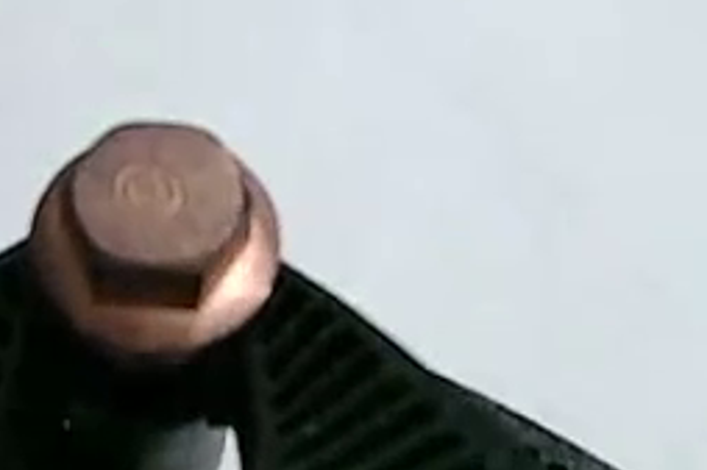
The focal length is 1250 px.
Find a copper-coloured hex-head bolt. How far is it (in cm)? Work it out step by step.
Position in the image: (157, 226)
Edges: (86, 154), (228, 332)
Size in pixels = sqrt((228 - 86)**2 + (332 - 154)**2) = 228 px
Actual size ~ 2.2 cm
Distance from the camera = focal length * actual size / size in pixels = 1250 * 2.2 / 228 = 12.1 cm
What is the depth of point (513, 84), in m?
0.34
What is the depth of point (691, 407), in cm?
28.9
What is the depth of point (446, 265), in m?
0.30
